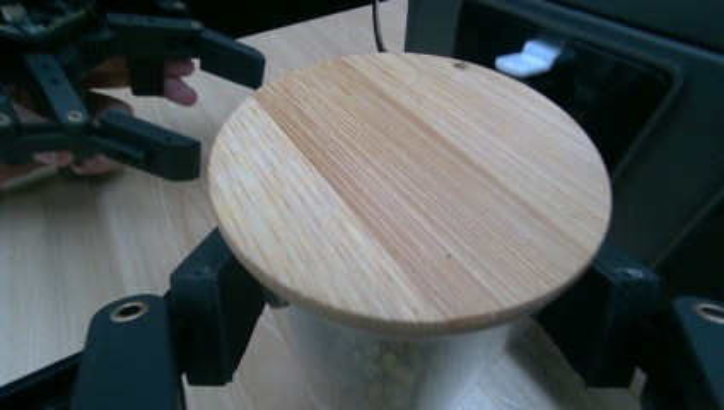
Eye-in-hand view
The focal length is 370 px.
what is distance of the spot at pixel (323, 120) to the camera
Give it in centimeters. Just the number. 8.0
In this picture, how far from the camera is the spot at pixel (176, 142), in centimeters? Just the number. 16.2
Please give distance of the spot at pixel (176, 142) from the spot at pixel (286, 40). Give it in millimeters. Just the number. 298
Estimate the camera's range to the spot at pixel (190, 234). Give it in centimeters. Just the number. 24.5
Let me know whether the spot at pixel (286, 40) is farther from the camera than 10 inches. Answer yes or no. yes
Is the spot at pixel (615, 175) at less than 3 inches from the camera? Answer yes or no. no
